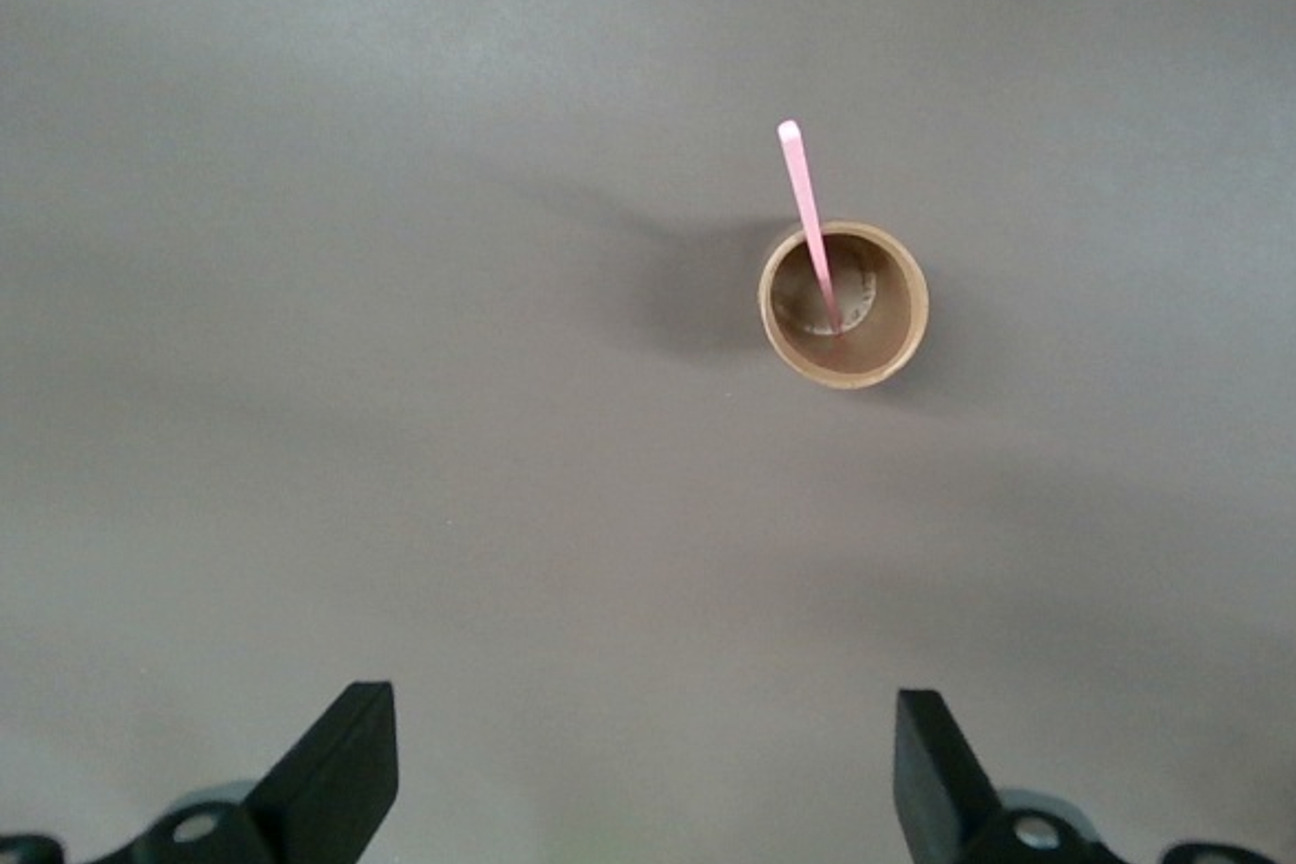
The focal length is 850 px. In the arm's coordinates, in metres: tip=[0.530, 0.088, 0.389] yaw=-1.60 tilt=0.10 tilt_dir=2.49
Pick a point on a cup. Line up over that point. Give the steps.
Cup: at (872, 350)
Going straight down, the gripper lands at: (721, 370)
Error right in the image: about 0.084 m
Error up in the image: about 0.023 m
Image right, in the arm's axes = (cos(yaw), sin(yaw)) = (cos(-1.60), sin(-1.60)) = (-0.029, -1.000)
Image up, in the arm's axes = (-sin(yaw), cos(yaw)) = (1.000, -0.029)
Move = error right * image right + error up * image up = 0.084 * (-0.029, -1.000) + 0.023 * (1.000, -0.029) = (0.021, -0.085) m
Goal = tip + move = (0.530, 0.088) + (0.021, -0.085) = (0.551, 0.003) m
Distance to move = sqrt(0.021^2 + (-0.085)^2) = 0.088 m
Lined up to begin with (within 0.02 m)? 0.088 >= 0.02, so no
